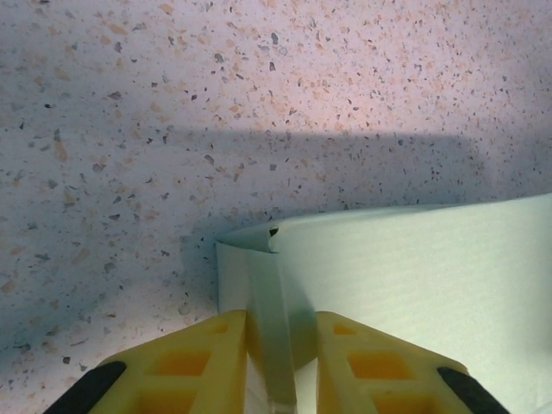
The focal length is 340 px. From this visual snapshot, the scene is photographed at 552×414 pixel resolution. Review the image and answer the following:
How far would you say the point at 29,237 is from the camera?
0.311ft

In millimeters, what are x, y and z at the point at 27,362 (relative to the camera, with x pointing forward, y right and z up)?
(94, -70, -44)

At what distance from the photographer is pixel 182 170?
0.116m

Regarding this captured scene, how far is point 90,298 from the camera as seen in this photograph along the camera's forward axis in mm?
101

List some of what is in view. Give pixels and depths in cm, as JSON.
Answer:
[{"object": "paper box", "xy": [414, 267], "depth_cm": 11.1}]

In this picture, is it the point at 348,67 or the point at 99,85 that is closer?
the point at 99,85

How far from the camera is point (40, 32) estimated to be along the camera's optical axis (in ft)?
0.319

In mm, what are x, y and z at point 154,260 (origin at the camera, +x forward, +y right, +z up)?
(111, -40, -18)

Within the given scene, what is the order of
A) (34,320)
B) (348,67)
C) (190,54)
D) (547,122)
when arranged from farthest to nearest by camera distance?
(547,122)
(348,67)
(190,54)
(34,320)

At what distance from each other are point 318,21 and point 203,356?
0.457 ft

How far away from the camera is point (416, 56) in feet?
0.574

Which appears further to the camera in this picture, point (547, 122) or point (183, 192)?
point (547, 122)

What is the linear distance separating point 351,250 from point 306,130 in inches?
2.43

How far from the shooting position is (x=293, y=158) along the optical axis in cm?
13.7

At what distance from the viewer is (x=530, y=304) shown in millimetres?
139

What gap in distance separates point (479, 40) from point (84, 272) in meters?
0.243

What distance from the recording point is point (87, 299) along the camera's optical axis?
0.332ft

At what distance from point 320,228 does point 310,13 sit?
10.2cm
